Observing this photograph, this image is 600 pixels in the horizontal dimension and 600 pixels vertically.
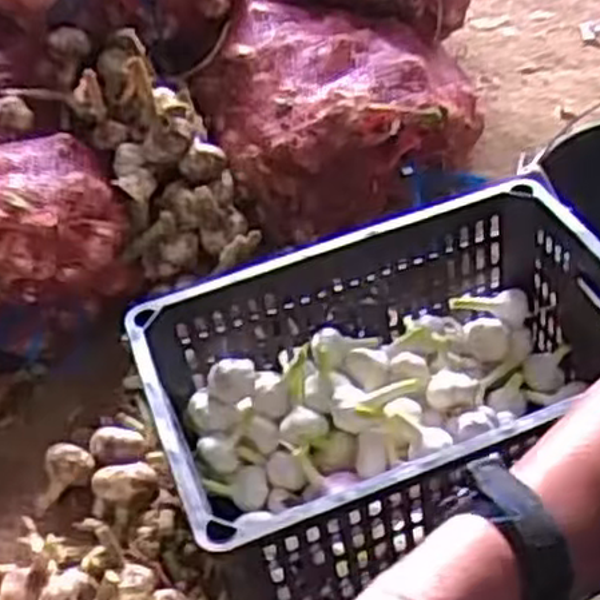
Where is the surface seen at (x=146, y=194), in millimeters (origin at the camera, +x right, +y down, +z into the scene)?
(-185, -127, 1154)

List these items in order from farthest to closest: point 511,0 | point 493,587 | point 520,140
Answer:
point 511,0 → point 520,140 → point 493,587

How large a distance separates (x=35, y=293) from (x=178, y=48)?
408 millimetres

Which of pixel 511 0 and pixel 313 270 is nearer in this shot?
pixel 313 270

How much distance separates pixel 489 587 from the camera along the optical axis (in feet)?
1.09

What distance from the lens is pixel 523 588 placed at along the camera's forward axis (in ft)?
1.14

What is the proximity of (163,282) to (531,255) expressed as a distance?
0.46m

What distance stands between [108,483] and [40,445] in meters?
0.15

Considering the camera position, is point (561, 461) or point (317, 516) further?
point (317, 516)

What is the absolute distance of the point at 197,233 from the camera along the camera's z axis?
1.16 metres

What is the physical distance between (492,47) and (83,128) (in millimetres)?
752

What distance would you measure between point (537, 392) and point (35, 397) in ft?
1.90

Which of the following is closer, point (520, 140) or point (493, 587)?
point (493, 587)

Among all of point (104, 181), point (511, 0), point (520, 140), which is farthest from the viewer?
point (511, 0)

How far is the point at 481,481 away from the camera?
1.197 ft

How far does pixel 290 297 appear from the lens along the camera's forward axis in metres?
0.95

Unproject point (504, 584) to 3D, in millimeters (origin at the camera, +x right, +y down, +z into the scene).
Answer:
(78, 108, 340)

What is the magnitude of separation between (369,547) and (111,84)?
746mm

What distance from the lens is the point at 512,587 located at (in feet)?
1.13

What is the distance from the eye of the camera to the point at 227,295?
0.92 meters

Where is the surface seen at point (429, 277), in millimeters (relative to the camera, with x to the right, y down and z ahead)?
(141, -24, 992)

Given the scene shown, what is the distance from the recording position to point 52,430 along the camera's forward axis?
1122 millimetres

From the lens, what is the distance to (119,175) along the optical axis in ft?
3.76
